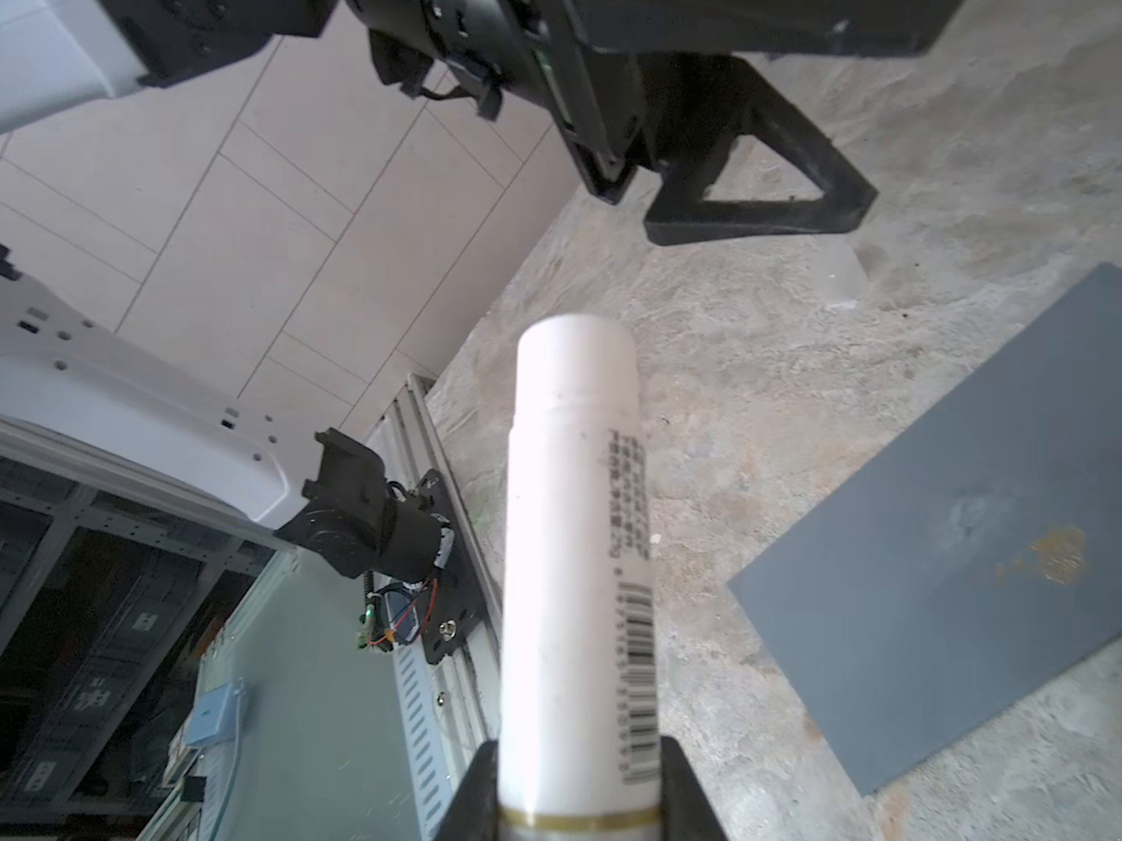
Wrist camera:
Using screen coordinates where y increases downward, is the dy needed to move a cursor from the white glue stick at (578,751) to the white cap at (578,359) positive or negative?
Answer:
negative
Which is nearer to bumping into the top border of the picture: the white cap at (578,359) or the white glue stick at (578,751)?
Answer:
the white cap
